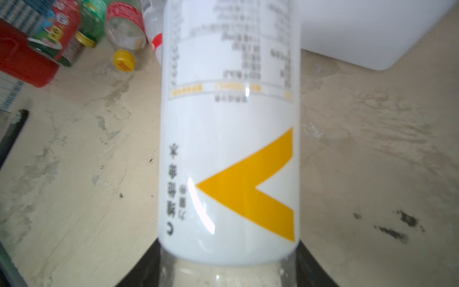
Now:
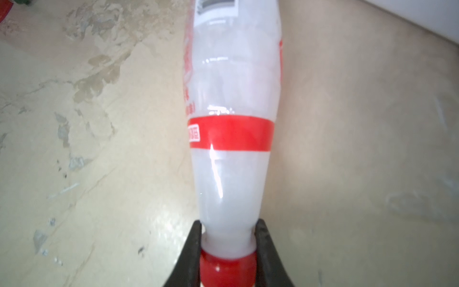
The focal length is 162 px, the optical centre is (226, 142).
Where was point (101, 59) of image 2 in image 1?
[117, 82]
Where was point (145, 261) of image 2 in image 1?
[153, 164]
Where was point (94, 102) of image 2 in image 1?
[116, 103]
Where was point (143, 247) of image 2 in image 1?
[151, 159]
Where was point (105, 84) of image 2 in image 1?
[121, 93]
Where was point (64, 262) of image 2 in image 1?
[111, 182]
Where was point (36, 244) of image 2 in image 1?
[94, 181]
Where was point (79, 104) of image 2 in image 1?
[108, 107]
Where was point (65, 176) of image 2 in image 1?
[106, 143]
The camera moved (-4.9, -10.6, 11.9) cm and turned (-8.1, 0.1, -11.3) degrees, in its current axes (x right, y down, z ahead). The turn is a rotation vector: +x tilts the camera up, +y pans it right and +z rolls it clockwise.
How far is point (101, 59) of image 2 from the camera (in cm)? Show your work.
Match in image 1: (117, 82)
Lens distortion: small, but non-square pixels can throw off triangulation
Estimated depth ≈ 16.6 cm
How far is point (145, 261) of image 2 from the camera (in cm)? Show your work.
Match in image 1: (153, 164)
Lens distortion: small, but non-square pixels can throw off triangulation
Estimated depth ≈ 11.8 cm
